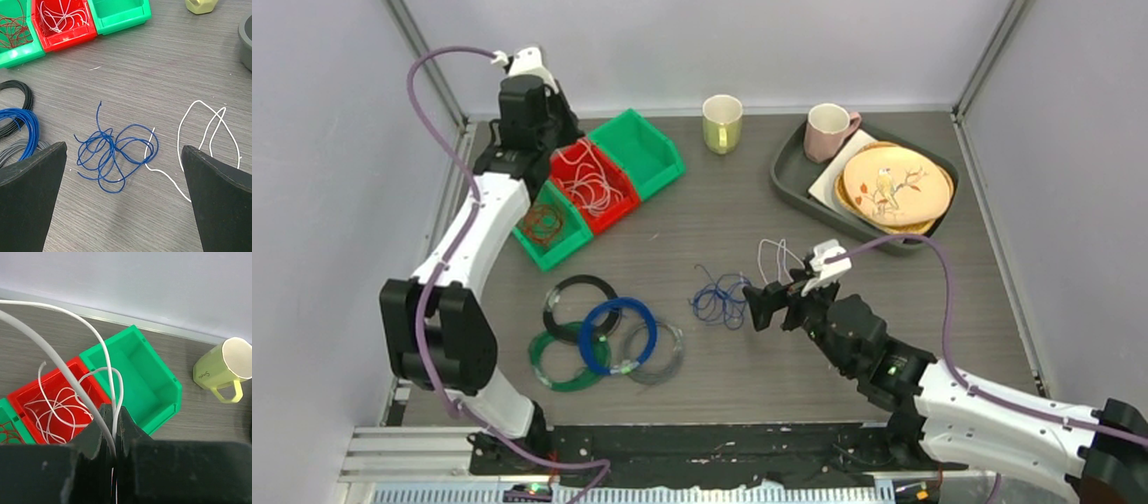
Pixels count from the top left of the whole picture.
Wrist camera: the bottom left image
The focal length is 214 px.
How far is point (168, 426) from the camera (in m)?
0.43
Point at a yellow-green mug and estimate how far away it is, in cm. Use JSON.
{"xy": [227, 368], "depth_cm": 36.8}
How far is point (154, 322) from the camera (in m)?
0.50
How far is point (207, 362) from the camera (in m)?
0.42
